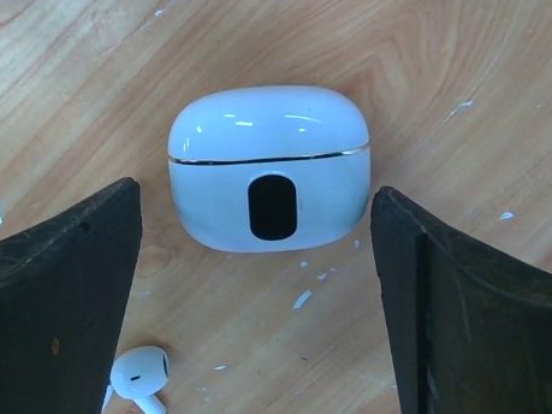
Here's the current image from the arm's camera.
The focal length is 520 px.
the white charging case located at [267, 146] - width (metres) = 0.052
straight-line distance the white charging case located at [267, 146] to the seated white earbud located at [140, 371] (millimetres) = 90
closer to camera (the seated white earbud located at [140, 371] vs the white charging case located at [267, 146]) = white charging case
